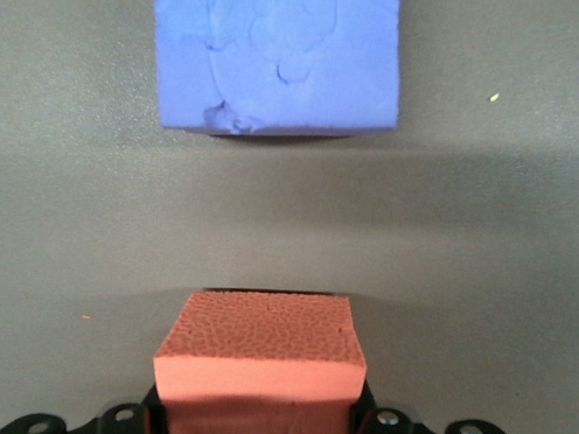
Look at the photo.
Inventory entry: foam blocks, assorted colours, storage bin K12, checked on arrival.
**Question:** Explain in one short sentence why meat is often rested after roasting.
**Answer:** Resting lets the juices settle back through the meat so that fewer run out when it is cut.

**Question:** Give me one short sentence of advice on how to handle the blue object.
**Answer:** Grip it gently by its sides, as its surface already looks creased and dented.

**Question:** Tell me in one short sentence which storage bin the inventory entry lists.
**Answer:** The entry lists storage bin K12.

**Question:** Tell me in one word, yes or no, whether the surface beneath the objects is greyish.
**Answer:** Yes

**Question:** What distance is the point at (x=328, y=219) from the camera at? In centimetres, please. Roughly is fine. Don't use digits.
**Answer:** eighteen centimetres

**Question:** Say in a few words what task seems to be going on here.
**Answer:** Handling coloured blocks

